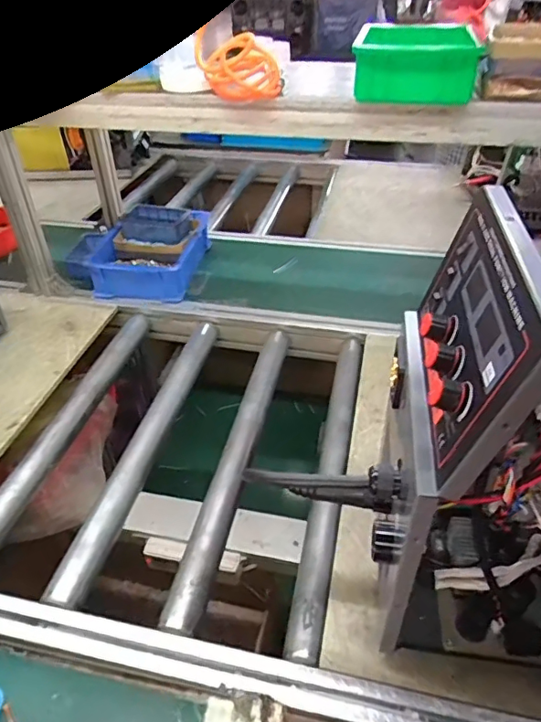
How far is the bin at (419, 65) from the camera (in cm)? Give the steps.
Endpoints: (353, 54), (486, 54)
Actual size ≈ 21.0 cm
Apparent size = 486 - 353 = 133 px
Focal length ≈ 520 px
Depth = focal length × actual size / apparent size = 520 × 21.0 / 133 = 82.1 cm
